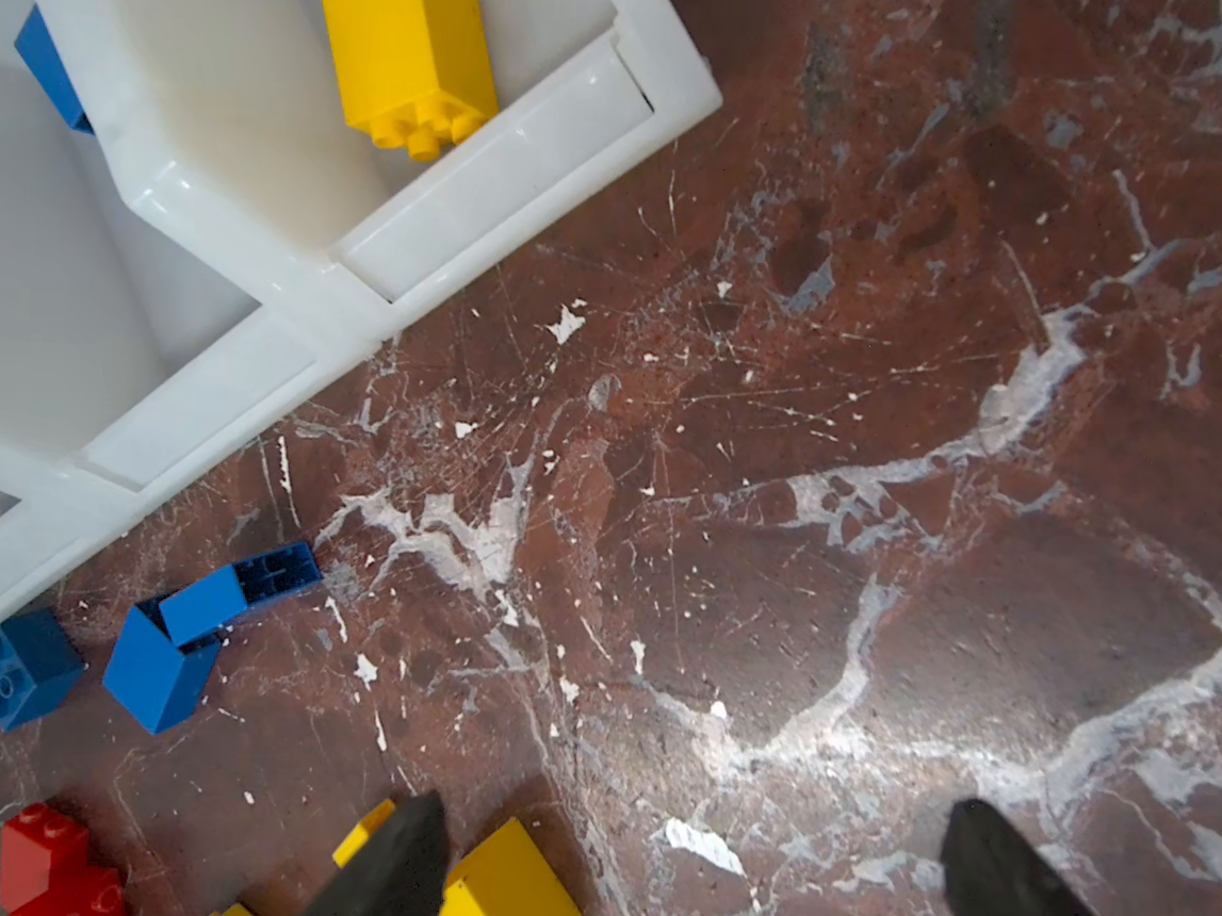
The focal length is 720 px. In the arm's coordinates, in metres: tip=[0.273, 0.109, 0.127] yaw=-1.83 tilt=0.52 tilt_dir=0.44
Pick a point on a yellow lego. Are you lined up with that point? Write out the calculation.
Yellow lego: pixel (403, 12)
Where the gripper would land: (823, 571)
Offset right in the image ≈ -0.108 m
Offset up in the image ≈ 0.145 m
Image right, in the arm's axes = (cos(yaw), sin(yaw)) = (cos(-1.83), sin(-1.83)) = (-0.256, -0.967)
Image up, in the arm's axes = (-sin(yaw), cos(yaw)) = (0.967, -0.256)
Move = offset right × image right + offset up × image up = -0.108 × (-0.256, -0.967) + 0.145 × (0.967, -0.256) = (0.168, 0.067) m
Goal = tip + move = (0.273, 0.109) + (0.168, 0.067) = (0.441, 0.176) m
Length of the move = √(0.168² + 0.067²) = 0.181 m
Lined up (within 0.02 m)? 0.181 ≥ 0.02, so no
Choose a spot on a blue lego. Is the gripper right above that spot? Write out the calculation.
Blue lego: pixel (281, 571)
Where the gripper would land: (823, 571)
Offset right in the image ≈ -0.188 m
Offset up in the image ≈ -0.013 m
Image right, in the arm's axes = (cos(yaw), sin(yaw)) = (cos(-1.83), sin(-1.83)) = (-0.256, -0.967)
Image up, in the arm's axes = (-sin(yaw), cos(yaw)) = (0.967, -0.256)
Move = offset right × image right + offset up × image up = -0.188 × (-0.256, -0.967) + (-0.013) × (0.967, -0.256) = (0.036, 0.185) m
Goal = tip + move = (0.273, 0.109) + (0.036, 0.185) = (0.309, 0.294) m
Length of the move = √(0.036² + 0.185²) = 0.188 m
Lined up (within 0.02 m)? 0.188 ≥ 0.02, so no
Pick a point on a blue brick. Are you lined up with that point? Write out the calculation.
Blue brick: pixel (26, 669)
Where the gripper would land: (823, 571)
Offset right in the image ≈ -0.320 m
Offset up in the image ≈ -0.060 m
Image right, in the arm's axes = (cos(yaw), sin(yaw)) = (cos(-1.83), sin(-1.83)) = (-0.256, -0.967)
Image up, in the arm's axes = (-sin(yaw), cos(yaw)) = (0.967, -0.256)
Move = offset right × image right + offset up × image up = -0.320 × (-0.256, -0.967) + (-0.060) × (0.967, -0.256) = (0.024, 0.325) m
Goal = tip + move = (0.273, 0.109) + (0.024, 0.325) = (0.297, 0.434) m
Length of the move = √(0.024² + 0.325²) = 0.326 m
Lined up (within 0.02 m)? 0.326 ≥ 0.02, so no
